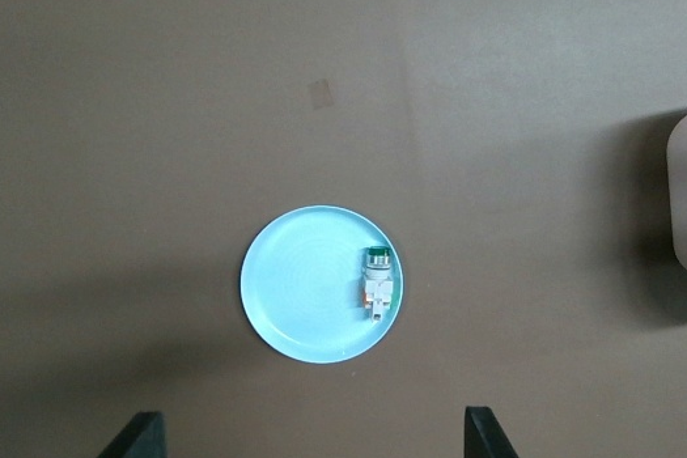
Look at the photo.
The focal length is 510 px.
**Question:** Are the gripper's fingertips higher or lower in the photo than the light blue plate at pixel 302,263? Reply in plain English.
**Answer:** The gripper's fingertips are lower in the photo.

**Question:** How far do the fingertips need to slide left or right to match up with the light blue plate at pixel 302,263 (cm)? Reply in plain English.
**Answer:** In the left-right direction, the light blue plate at pixel 302,263 is displaced from the claw by 4.5 cm to the left.

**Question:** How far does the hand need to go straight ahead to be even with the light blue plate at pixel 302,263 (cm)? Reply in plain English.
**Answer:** The approach depth from the fingertips to the light blue plate at pixel 302,263 is about 42.2 cm.

